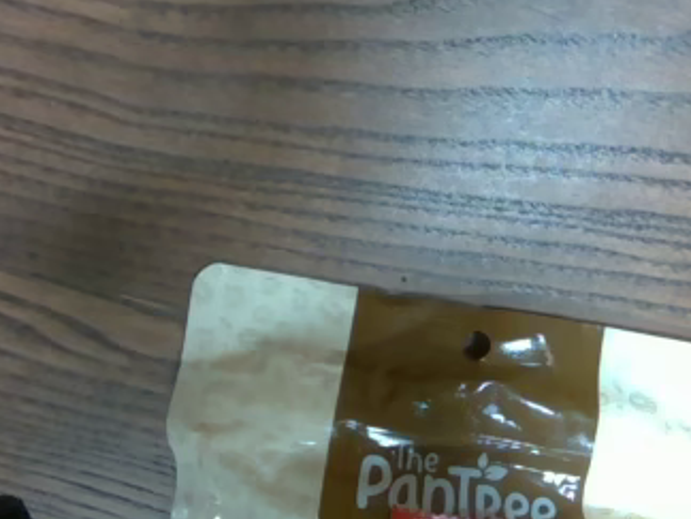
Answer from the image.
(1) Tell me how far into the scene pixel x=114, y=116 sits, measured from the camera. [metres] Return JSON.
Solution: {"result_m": 0.184}
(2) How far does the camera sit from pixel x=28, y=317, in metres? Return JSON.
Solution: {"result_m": 0.193}
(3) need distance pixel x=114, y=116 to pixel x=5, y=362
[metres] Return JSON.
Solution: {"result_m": 0.074}
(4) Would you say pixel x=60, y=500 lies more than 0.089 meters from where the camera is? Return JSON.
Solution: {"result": true}
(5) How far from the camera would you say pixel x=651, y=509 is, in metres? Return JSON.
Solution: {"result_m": 0.178}
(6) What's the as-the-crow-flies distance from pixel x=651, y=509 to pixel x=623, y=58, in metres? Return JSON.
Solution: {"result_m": 0.121}
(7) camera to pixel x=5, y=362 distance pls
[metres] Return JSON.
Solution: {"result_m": 0.195}
